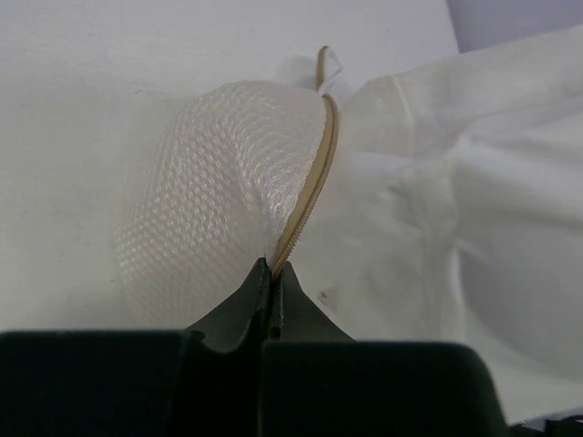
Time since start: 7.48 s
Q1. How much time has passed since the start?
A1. 7.48 s

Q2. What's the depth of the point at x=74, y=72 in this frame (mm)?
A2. 237 millimeters

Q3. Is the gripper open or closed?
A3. The gripper is closed, with its fingertips pinched together on the fabric edge.

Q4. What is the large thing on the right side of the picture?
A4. White fabric

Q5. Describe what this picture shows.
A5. A black gripper pinches the tan edge of a white mesh fabric item, with more white fabric to the right and a pale surface behind.

